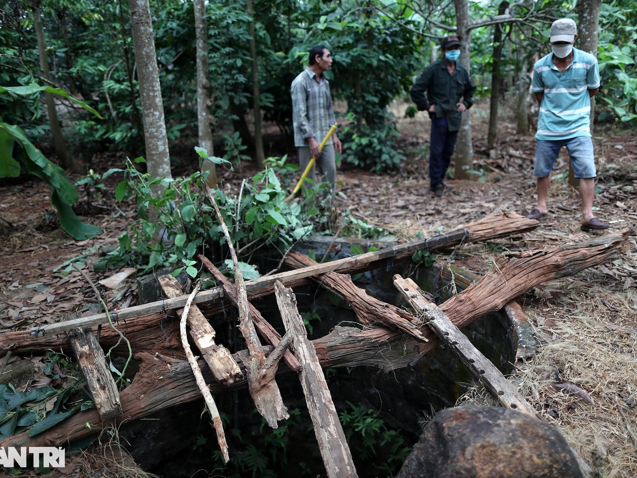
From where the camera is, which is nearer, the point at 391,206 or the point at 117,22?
the point at 391,206

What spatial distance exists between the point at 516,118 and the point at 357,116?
4251 mm

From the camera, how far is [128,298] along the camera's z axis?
11.8 feet

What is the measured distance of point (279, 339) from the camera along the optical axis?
107 inches

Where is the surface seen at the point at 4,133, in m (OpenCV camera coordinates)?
(-2.83, -0.95, 4.06)

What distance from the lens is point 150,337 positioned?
3.06m

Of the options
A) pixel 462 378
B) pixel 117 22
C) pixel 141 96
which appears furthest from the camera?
pixel 117 22

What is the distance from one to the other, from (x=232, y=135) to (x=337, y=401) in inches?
198

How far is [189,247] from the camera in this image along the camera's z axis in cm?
357

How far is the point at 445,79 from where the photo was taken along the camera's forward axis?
5551 millimetres

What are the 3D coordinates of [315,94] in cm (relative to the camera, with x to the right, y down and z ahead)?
(-3, -160, 493)

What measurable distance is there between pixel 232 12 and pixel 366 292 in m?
4.48

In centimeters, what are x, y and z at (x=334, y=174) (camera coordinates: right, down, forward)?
(19, -74, 516)

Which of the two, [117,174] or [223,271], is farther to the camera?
[117,174]

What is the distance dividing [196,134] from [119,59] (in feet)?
6.69

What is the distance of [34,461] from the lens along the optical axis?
224cm

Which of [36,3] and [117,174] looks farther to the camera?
[117,174]

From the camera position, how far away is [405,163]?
7865 millimetres

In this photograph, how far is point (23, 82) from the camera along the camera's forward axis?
453 centimetres

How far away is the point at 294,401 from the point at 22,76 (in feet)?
17.6

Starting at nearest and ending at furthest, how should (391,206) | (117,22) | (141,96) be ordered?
(141,96) → (391,206) → (117,22)

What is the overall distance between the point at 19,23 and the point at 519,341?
21.1ft

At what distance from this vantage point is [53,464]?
226 centimetres
